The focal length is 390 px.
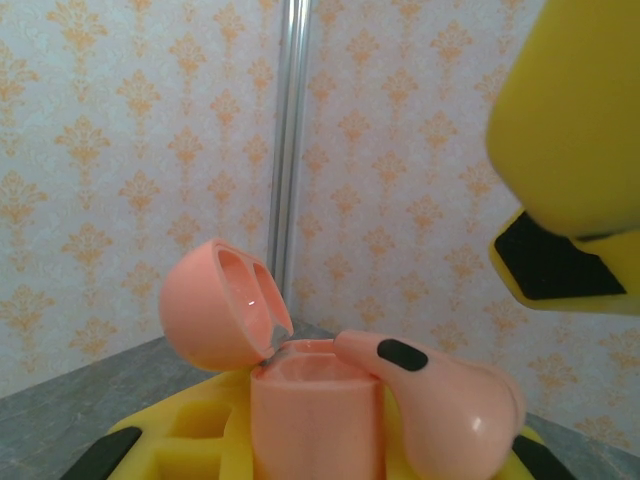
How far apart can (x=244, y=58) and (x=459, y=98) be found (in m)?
0.33

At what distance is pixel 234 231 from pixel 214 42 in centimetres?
29.4

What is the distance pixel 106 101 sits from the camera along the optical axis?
1.516 ft

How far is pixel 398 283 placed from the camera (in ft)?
2.12

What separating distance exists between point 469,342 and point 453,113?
0.34 meters

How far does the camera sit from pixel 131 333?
1.821 ft

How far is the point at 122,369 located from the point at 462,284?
1.600 ft

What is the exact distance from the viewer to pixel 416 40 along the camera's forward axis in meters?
0.57

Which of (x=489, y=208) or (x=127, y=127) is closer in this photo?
(x=127, y=127)

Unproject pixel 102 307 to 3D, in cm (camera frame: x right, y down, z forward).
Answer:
(-27.9, 8.7, 51.2)

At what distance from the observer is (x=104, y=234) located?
49.4cm

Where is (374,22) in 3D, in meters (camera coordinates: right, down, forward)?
(0.092, -0.338, 0.604)

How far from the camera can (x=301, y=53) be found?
669mm

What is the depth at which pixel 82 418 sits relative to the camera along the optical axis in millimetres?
415

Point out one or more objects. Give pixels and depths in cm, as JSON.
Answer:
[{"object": "case", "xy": [315, 420], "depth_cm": 5.0}]

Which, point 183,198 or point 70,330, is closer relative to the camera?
point 70,330

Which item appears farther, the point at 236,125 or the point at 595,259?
the point at 236,125

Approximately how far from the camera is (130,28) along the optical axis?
465mm
